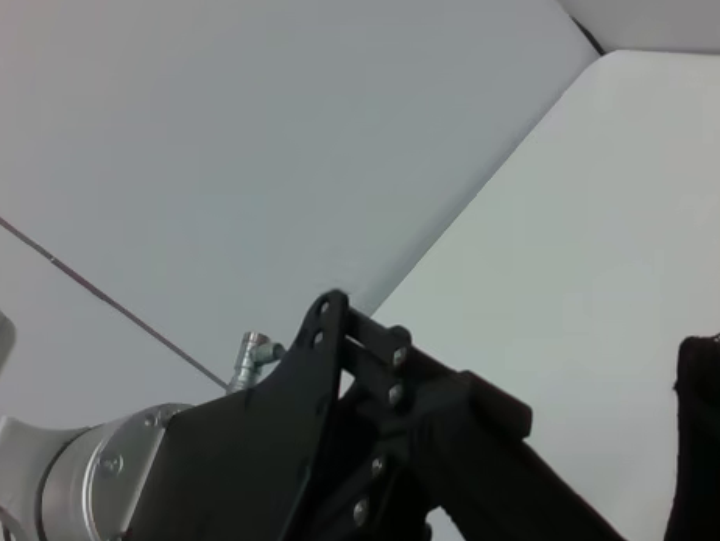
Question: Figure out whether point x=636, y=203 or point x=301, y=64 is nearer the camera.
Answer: point x=636, y=203

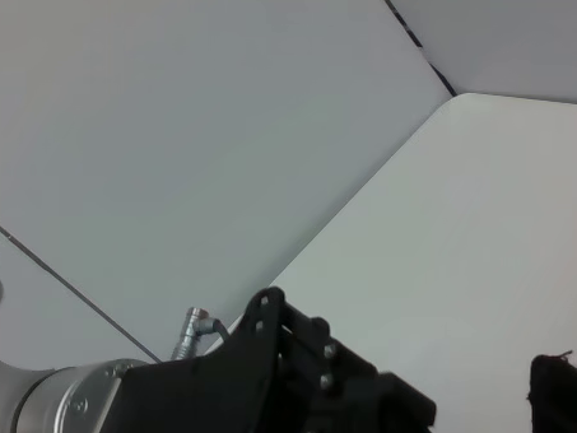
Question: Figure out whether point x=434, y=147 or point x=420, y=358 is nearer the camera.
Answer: point x=420, y=358

